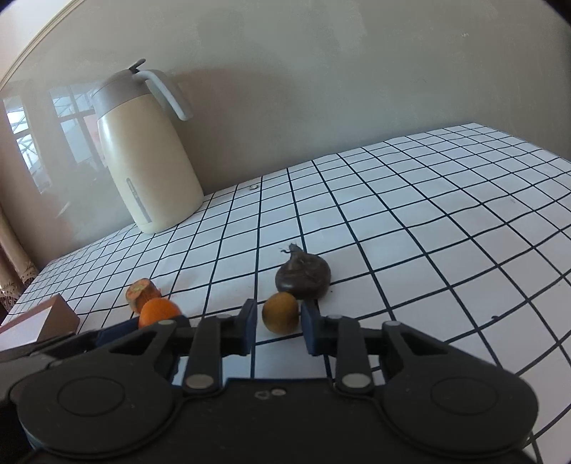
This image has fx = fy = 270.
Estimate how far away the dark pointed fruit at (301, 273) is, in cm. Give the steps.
Physical span ≈ 3.6 cm
Endpoints: (282, 265), (329, 285)
Span in pixels = √((329 - 282)² + (285 - 265)²) = 51 px
Distance from the camera = focal length · physical span / span in pixels = 270 · 3.6 / 51 = 19.1 cm
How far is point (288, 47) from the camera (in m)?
0.361
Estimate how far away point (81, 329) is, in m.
0.239
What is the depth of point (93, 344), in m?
0.140
